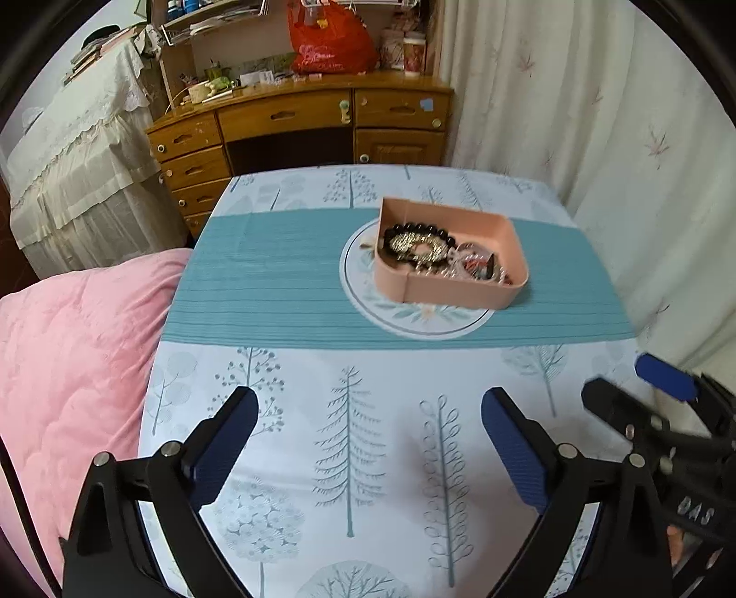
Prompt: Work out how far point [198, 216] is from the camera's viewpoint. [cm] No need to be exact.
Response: 110 cm

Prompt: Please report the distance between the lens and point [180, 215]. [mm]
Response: 1138 mm

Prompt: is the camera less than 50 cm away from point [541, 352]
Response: Yes

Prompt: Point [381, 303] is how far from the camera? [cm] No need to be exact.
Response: 31 cm

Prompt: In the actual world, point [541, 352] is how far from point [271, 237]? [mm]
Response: 379 mm

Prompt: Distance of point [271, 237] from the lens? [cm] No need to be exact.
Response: 37 cm

